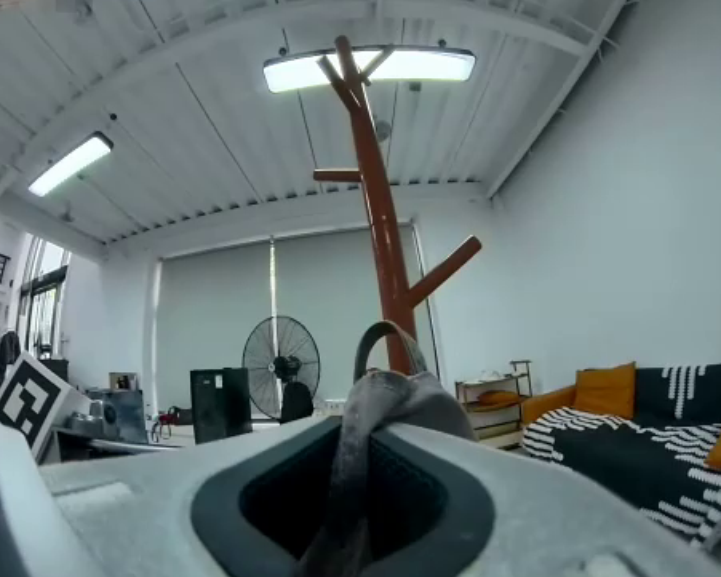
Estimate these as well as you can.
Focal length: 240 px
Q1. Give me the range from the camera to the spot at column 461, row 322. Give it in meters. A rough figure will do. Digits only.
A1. 2.31

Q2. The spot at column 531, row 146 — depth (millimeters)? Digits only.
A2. 1901

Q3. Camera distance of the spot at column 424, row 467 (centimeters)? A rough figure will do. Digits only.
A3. 7

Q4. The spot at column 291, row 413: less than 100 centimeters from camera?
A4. No.

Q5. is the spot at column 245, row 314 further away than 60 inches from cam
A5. Yes.

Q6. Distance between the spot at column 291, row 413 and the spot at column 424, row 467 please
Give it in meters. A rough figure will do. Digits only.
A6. 2.29

